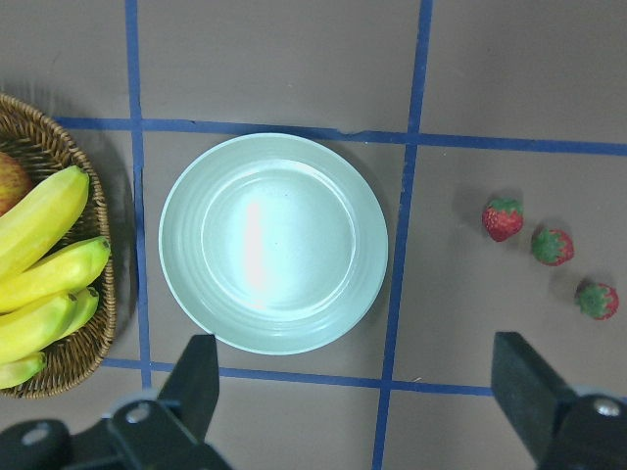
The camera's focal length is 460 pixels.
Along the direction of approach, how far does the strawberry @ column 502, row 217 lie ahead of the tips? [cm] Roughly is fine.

22

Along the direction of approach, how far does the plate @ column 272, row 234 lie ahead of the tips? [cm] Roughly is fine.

25

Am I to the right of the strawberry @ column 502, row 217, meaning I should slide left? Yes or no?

No.

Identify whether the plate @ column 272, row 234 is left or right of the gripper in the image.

left

